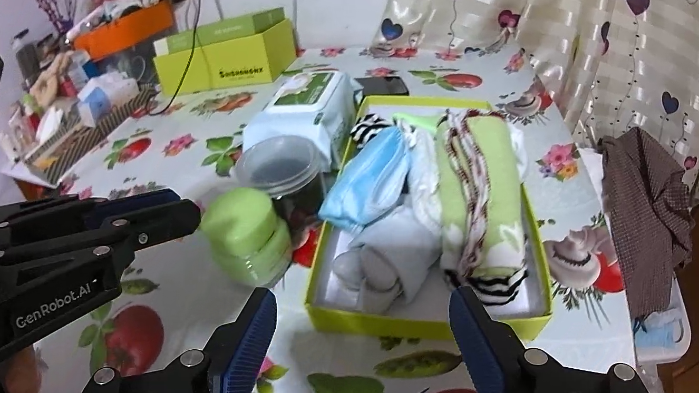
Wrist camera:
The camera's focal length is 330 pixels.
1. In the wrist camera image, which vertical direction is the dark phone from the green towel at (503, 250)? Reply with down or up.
up
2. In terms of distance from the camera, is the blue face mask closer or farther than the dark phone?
closer
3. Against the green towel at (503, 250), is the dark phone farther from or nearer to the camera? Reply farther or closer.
farther
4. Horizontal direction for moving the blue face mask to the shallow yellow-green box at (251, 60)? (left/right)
left
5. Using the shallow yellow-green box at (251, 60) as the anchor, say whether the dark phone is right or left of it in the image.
right
